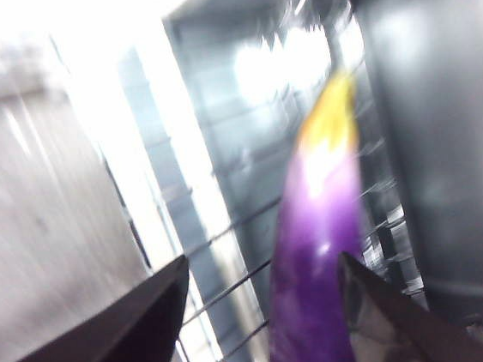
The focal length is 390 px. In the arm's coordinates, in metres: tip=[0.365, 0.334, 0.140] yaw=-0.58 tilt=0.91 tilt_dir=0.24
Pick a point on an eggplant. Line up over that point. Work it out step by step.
Eggplant: at (310, 346)
Spot straight below the gripper: (120, 266)
Gap right in the picture: about 0.034 m
Gap up in the picture: about -0.029 m
Picture right, in the arm's axes = (cos(yaw), sin(yaw)) = (cos(-0.58), sin(-0.58)) = (0.836, -0.548)
Picture up, in the arm's axes = (-sin(yaw), cos(yaw)) = (0.548, 0.836)
Move = gap right * picture right + gap up * picture up = 0.034 * (0.836, -0.548) + (-0.029) * (0.548, 0.836) = (0.013, -0.043) m
Target = tip + move = (0.365, 0.334) + (0.013, -0.043) = (0.378, 0.291) m
Distance to move = sqrt(0.013^2 + (-0.043)^2) = 0.045 m
Lined up to begin with (within 0.02 m)? 0.045 >= 0.02, so no
